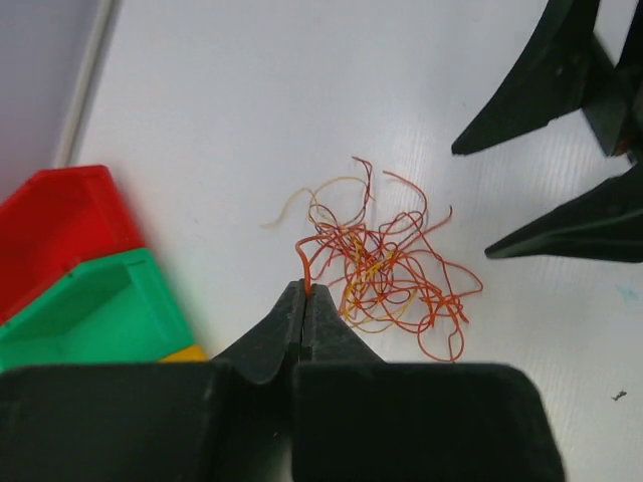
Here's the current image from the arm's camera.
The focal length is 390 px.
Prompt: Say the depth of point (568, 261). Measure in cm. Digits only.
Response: 34.8

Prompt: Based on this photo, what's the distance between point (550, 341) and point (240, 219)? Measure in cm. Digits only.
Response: 32.5

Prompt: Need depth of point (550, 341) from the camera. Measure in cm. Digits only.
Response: 34.3

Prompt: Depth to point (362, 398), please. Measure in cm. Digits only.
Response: 3.2

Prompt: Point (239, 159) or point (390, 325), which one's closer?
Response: point (390, 325)

